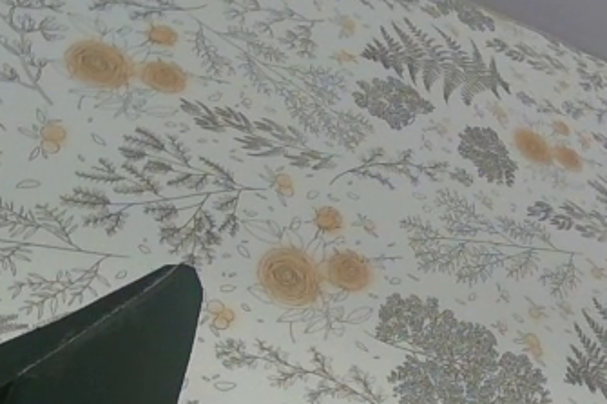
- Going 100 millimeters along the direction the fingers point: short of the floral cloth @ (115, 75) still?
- yes
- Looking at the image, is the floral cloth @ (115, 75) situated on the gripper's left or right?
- left
